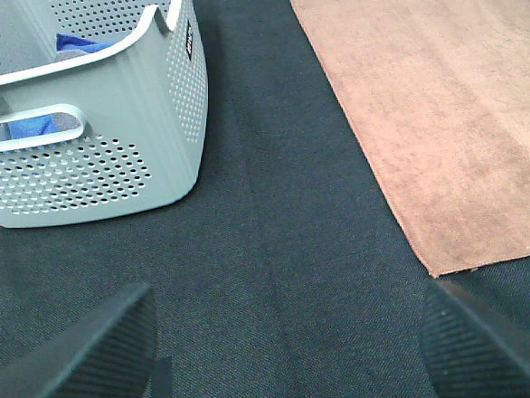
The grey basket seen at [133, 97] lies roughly 297 millimetres from the fingertips.
